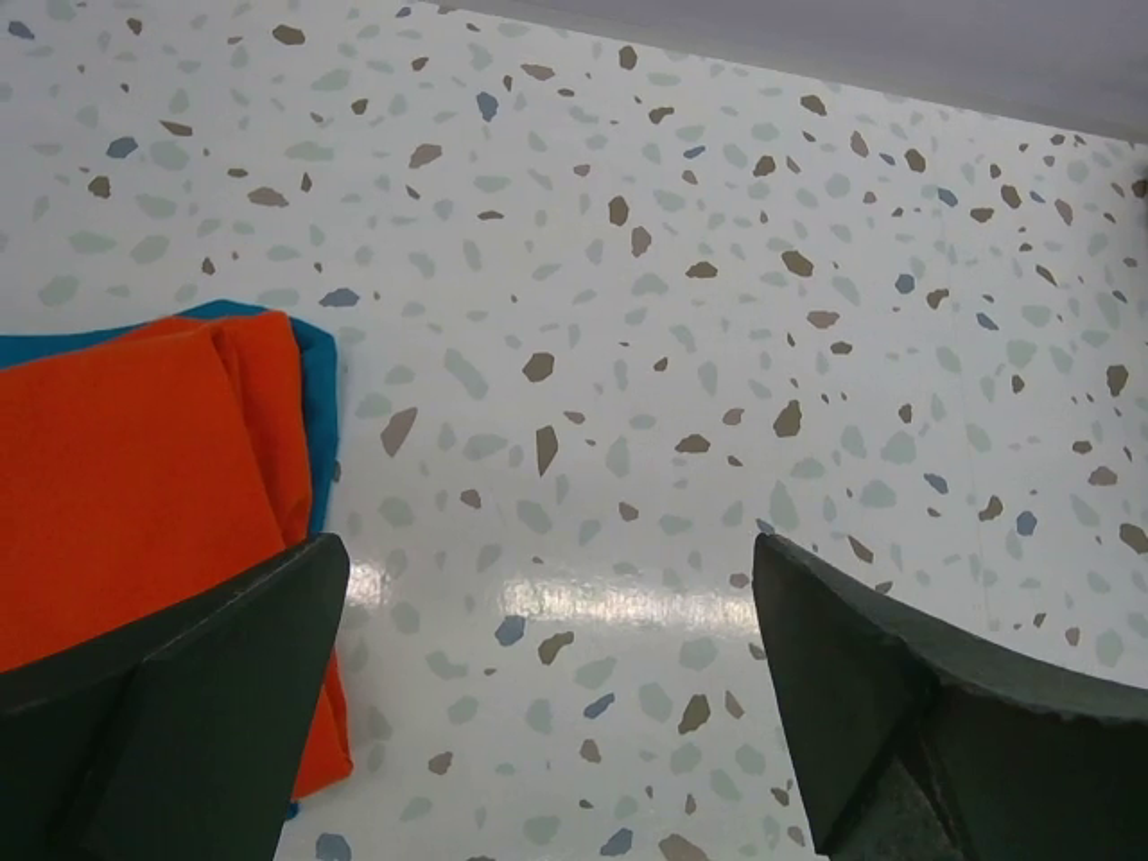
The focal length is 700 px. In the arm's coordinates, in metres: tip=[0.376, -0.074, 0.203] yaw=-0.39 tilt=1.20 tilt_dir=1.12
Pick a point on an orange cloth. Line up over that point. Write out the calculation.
Orange cloth: at (153, 447)
Spot straight below the gripper: (503, 627)
Error right in the picture ≈ -0.146 m
Error up in the picture ≈ 0.064 m
Picture right, in the arm's axes = (cos(yaw), sin(yaw)) = (cos(-0.39), sin(-0.39)) = (0.925, -0.380)
Picture up, in the arm's axes = (-sin(yaw), cos(yaw)) = (0.380, 0.925)
Move = error right × picture right + error up × picture up = -0.146 × (0.925, -0.380) + 0.064 × (0.380, 0.925) = (-0.111, 0.115) m
Target = tip + move = (0.376, -0.074) + (-0.111, 0.115) = (0.265, 0.041) m
Length of the move = √((-0.111)² + 0.115²) = 0.160 m
Lined up before the move (within 0.02 m)? 0.160 ≥ 0.02, so no
